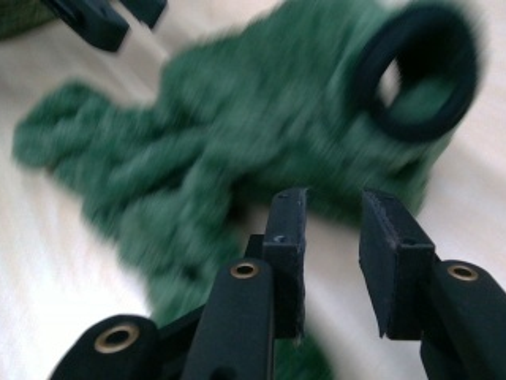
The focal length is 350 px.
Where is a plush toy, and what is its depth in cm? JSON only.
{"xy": [309, 113], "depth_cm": 13.7}
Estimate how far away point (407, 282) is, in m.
0.073
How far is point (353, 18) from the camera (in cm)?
13.1
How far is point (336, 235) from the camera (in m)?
0.171
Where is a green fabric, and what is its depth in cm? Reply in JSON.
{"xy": [2, 18], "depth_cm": 27.4}
